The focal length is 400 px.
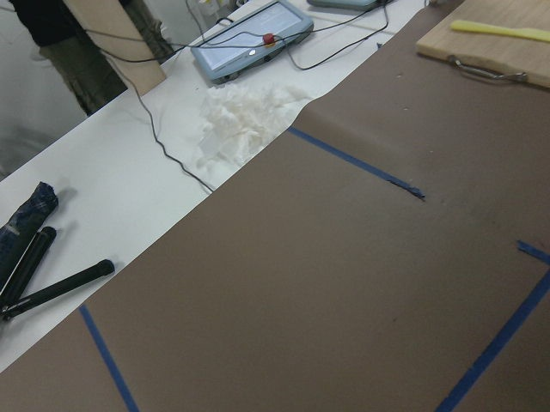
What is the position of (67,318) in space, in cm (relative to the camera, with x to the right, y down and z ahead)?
(-27.9, 14.9, 53.6)

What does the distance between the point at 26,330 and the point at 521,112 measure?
846 mm

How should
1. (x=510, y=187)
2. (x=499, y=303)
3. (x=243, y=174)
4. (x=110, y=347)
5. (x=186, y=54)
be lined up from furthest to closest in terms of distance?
(x=186, y=54)
(x=243, y=174)
(x=110, y=347)
(x=510, y=187)
(x=499, y=303)

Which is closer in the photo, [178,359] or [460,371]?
[460,371]

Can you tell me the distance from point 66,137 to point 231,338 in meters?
0.88

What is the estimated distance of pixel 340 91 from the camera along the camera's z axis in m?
0.64

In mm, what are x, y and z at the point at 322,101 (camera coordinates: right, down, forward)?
(75, -170, 637)

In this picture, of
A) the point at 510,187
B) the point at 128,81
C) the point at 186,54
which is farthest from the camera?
the point at 186,54

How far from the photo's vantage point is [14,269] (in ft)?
2.45

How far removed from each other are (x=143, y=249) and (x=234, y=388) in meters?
0.39

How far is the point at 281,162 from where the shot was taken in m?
0.59

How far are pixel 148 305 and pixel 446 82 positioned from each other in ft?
1.70

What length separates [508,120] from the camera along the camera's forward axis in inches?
19.80

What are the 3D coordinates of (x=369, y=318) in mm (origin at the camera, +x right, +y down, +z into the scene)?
(95, 113, 406)

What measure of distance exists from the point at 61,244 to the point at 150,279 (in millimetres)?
377

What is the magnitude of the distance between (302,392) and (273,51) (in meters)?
0.80

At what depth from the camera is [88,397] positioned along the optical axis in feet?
1.49

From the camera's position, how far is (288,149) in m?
0.60

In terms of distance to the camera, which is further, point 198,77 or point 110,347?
point 198,77

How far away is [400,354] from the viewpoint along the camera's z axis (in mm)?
376

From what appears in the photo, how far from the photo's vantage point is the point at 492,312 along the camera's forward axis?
37.3cm

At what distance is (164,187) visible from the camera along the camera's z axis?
2.642 ft
